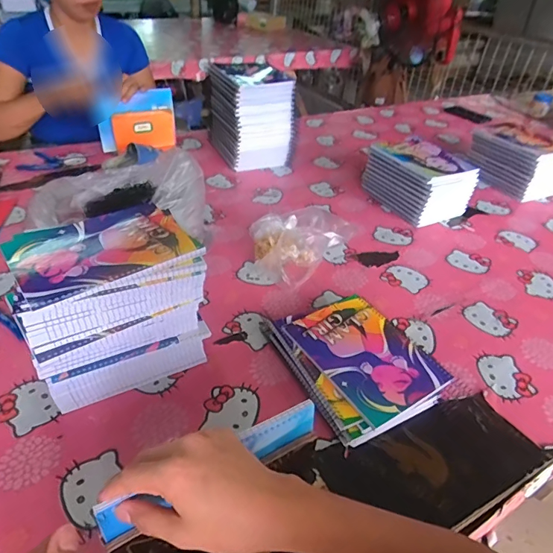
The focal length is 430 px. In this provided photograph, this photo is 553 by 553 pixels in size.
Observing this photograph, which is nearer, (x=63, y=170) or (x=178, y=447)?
(x=178, y=447)

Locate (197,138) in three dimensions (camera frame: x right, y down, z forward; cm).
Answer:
(-24.1, -42.4, 132.5)

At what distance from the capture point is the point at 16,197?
3.211 feet

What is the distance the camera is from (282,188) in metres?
1.11

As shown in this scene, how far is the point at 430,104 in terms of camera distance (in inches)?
67.91

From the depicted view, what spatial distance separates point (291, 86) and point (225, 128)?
7.84 inches

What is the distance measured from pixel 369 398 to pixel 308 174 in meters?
0.77

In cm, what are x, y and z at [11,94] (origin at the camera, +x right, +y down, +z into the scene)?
(-72.8, -50.1, 118.7)

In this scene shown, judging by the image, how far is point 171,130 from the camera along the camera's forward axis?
1.23 m

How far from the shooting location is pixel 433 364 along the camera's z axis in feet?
1.97

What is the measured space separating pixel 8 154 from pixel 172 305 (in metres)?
0.92

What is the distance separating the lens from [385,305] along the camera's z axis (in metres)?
0.76

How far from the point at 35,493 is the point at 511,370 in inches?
25.97

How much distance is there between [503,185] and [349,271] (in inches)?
23.52

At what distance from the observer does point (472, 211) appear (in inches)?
41.91

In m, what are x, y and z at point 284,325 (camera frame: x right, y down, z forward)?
(0.012, 0.073, 0.647)

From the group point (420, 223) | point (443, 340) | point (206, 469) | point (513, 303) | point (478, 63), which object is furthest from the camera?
point (478, 63)

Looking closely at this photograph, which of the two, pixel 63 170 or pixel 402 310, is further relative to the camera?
pixel 63 170

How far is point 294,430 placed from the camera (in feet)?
1.32

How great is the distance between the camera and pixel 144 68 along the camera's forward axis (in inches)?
55.72

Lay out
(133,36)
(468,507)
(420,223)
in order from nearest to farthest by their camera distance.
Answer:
(468,507) < (420,223) < (133,36)

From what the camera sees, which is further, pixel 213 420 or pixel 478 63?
pixel 478 63

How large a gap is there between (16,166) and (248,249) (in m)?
0.69
